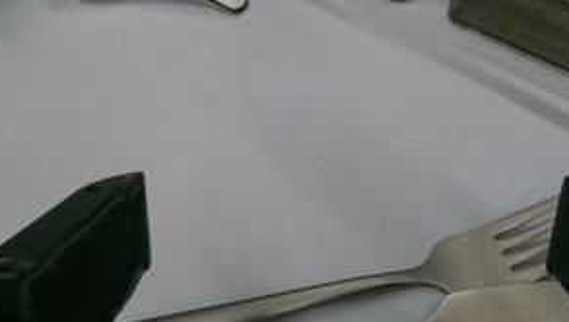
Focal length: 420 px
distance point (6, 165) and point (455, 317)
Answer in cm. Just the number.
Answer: 19.4
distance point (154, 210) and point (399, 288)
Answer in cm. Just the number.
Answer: 9.7
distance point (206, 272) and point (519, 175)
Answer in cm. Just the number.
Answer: 12.1
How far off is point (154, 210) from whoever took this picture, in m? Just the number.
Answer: 0.169
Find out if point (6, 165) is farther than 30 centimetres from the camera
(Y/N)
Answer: N
